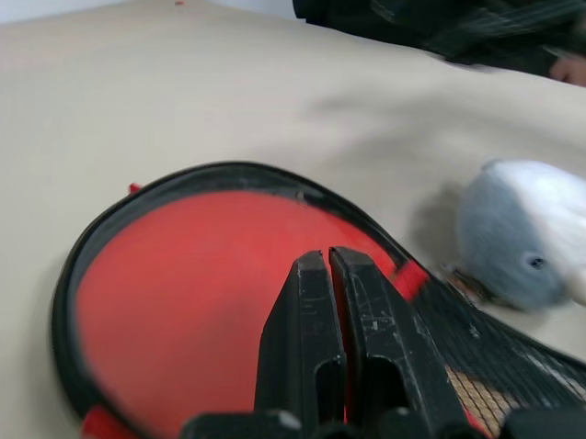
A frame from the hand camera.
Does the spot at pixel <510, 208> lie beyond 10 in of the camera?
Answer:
Nope
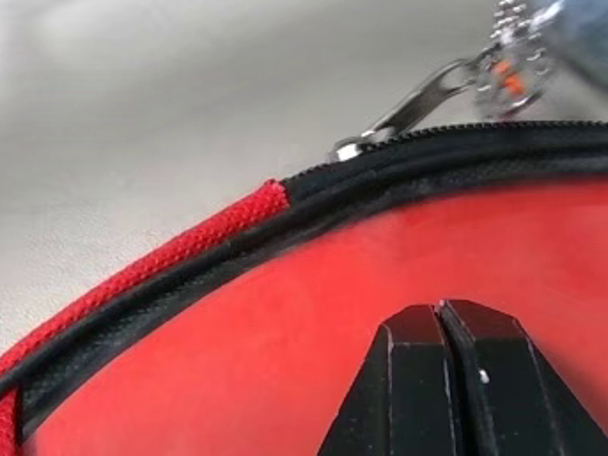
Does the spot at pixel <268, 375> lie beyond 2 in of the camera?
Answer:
Yep
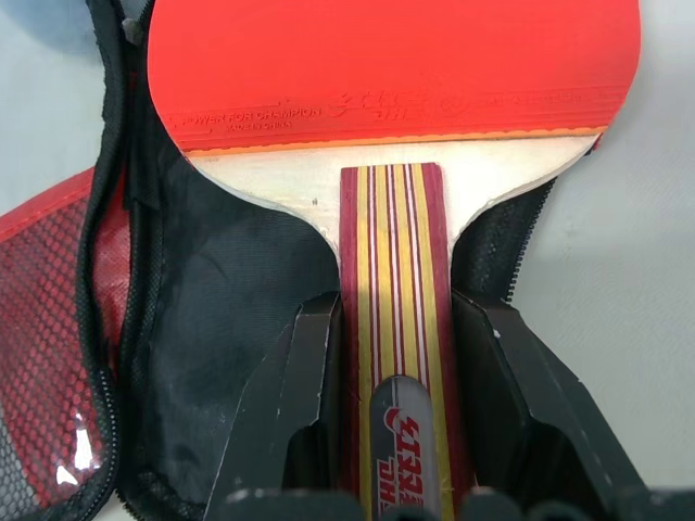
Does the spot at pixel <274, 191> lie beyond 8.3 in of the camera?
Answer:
Nope
